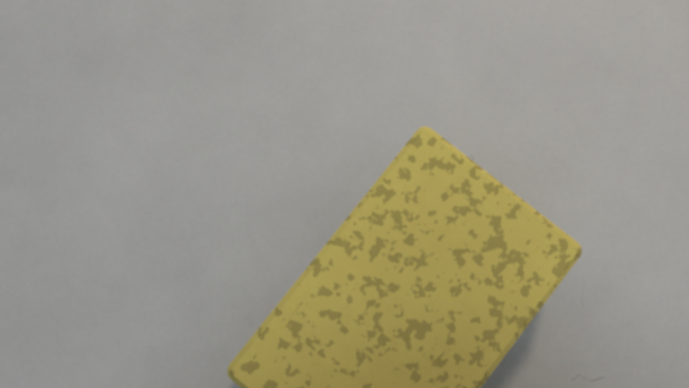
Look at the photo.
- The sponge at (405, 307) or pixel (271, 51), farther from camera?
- pixel (271, 51)
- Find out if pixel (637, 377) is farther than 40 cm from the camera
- no
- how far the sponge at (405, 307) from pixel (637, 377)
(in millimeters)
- ~100 mm
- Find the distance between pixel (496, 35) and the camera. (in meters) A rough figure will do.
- ~0.28 m
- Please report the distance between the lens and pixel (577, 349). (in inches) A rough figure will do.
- ~10 in
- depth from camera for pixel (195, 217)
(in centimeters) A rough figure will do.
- ~28 cm
